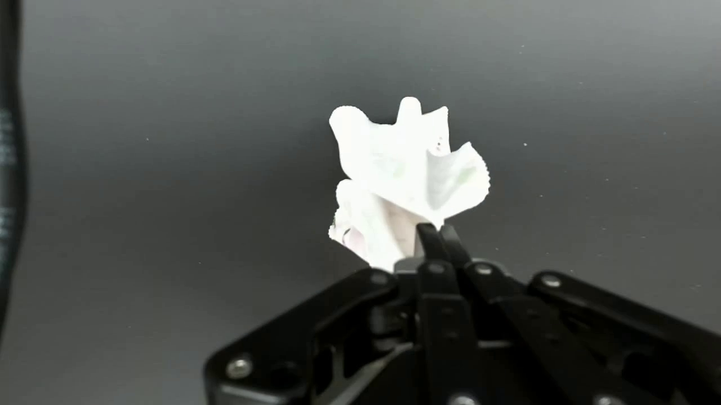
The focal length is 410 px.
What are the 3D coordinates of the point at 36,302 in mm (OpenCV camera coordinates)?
(-340, 102, 432)

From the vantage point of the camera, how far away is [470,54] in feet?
1.25

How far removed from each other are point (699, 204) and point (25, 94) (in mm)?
678

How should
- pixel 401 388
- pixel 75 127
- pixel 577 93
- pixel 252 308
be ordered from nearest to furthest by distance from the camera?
pixel 401 388 < pixel 75 127 < pixel 577 93 < pixel 252 308

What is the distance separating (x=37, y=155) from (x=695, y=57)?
2.059ft

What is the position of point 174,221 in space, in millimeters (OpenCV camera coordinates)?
(-188, 17, 413)

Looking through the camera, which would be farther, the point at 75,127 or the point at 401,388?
the point at 75,127

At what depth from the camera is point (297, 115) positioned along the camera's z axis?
38.7 centimetres

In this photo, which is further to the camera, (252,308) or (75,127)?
(252,308)

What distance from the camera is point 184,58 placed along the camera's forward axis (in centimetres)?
36.3

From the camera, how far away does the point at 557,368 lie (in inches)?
3.11

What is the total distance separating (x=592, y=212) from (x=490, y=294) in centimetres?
39.6

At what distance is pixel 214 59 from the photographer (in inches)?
14.37

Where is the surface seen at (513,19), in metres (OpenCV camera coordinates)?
(0.136, -0.167, 0.374)

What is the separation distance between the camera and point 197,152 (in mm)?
391

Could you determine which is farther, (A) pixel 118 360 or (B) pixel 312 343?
(A) pixel 118 360

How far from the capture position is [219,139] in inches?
15.31

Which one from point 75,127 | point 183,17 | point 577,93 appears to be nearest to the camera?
point 183,17

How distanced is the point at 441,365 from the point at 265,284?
0.39 m

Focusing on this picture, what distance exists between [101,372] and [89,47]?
348 millimetres

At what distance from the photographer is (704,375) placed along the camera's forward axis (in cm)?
8.7

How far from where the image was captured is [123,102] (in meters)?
0.37

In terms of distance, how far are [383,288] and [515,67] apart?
34.0 centimetres
